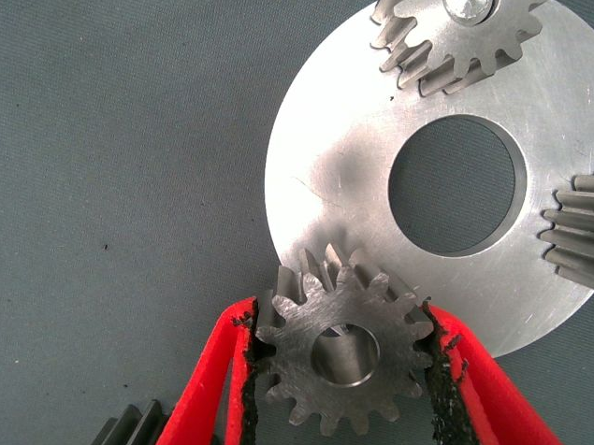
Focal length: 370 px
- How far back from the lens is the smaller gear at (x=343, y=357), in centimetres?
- The smaller gear at (x=343, y=357) sits about 8.9 centimetres away.
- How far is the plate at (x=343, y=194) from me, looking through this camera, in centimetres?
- Roughly 12.9 centimetres.
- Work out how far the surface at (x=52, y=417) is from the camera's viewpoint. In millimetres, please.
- 148 millimetres or so.
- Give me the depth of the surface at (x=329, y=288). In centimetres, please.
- It's roughly 8.1 centimetres from the lens.
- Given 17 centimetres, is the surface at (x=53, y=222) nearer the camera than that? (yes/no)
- Yes
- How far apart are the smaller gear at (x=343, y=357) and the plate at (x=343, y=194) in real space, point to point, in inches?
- Approximately 2.3 inches.
